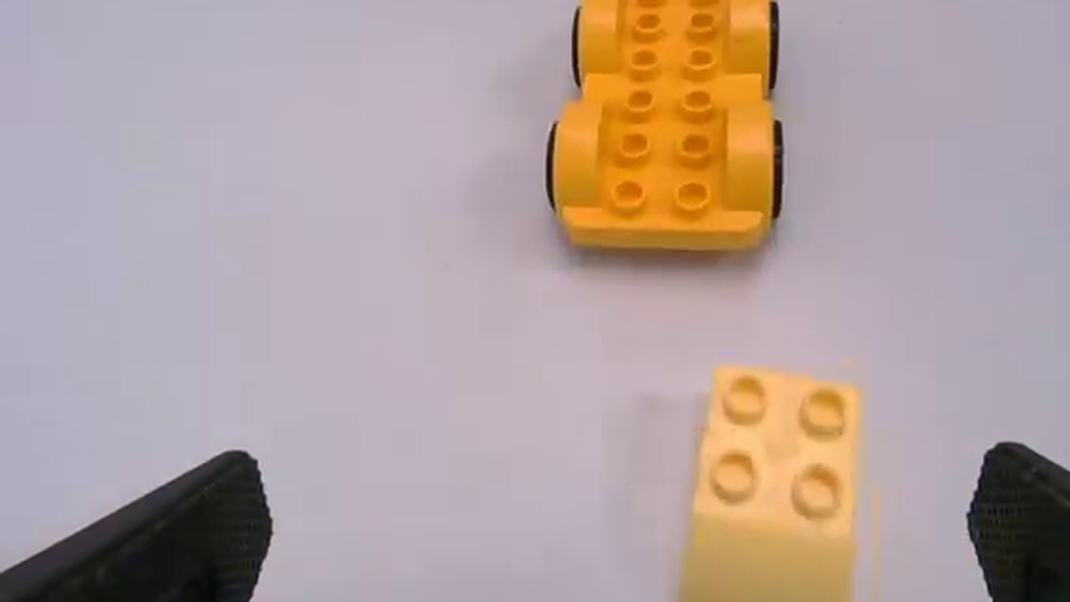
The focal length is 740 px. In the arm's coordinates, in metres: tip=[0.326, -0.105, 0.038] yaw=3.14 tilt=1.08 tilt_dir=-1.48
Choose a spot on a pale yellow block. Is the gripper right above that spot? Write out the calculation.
Pale yellow block: pixel (773, 518)
Spot straight below the gripper: (676, 576)
Gap right in the picture ≈ 0.020 m
Gap up in the picture ≈ 0.007 m
Picture right, in the arm's axes = (cos(yaw), sin(yaw)) = (cos(3.14), sin(3.14)) = (-1.000, 0.002)
Picture up, in the arm's axes = (-sin(yaw), cos(yaw)) = (-0.002, -1.000)
Move = gap right * picture right + gap up * picture up = 0.020 * (-1.000, 0.002) + 0.007 * (-0.002, -1.000) = (-0.020, -0.007) m
Target = tip + move = (0.326, -0.105) + (-0.020, -0.007) = (0.306, -0.112) m
Distance to move = sqrt((-0.020)^2 + (-0.007)^2) = 0.021 m
Lined up (within 0.02 m)? 0.021 >= 0.02, so no
